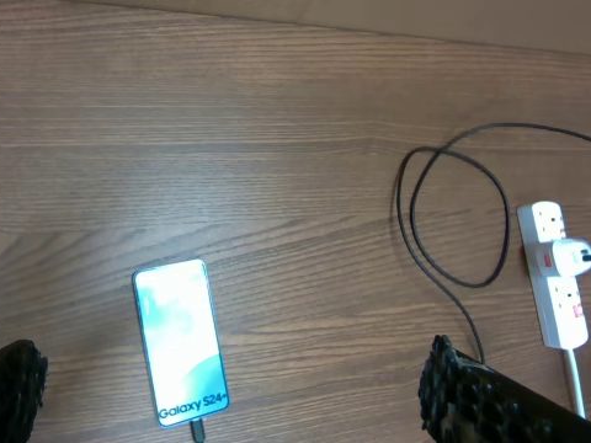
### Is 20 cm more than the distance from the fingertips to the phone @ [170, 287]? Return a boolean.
False

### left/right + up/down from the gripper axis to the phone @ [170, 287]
7.1 cm to the left; 17.1 cm down

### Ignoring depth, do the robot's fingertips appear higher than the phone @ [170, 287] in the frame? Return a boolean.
False

